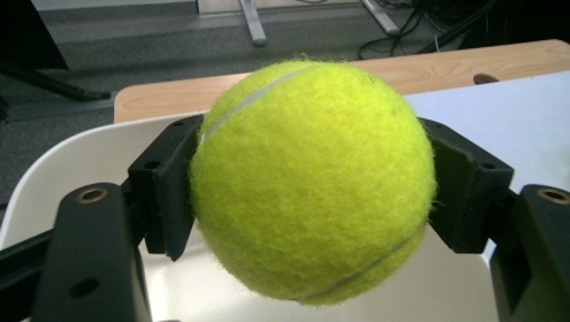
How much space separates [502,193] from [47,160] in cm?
17.1

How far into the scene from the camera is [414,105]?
15.07 inches

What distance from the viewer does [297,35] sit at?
62.49 inches

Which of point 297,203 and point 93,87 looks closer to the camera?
point 297,203

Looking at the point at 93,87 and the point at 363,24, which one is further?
the point at 363,24

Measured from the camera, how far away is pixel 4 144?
3.487 feet

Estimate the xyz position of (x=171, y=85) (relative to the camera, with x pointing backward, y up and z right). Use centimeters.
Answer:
(-37.4, 9.8, -14.6)

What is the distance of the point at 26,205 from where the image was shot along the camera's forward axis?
122 mm

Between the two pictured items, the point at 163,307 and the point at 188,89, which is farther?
the point at 188,89

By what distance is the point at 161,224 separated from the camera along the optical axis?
0.258ft

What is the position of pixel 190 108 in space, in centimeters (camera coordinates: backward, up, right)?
(-35.8, 6.5, -11.6)

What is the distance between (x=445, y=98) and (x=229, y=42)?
1.30 metres

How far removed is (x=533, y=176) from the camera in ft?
1.12

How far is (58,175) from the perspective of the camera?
134 mm

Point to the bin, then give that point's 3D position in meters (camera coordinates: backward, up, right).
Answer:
(74, 157), at (-0.138, 0.002, -0.100)

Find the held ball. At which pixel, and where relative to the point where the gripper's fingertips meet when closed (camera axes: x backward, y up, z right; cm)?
(312,181), offset (4.1, -0.9, 0.2)

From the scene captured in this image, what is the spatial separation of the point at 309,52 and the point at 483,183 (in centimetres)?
155.1

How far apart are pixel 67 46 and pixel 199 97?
140.5 centimetres

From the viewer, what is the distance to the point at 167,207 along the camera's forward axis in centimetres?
7.7
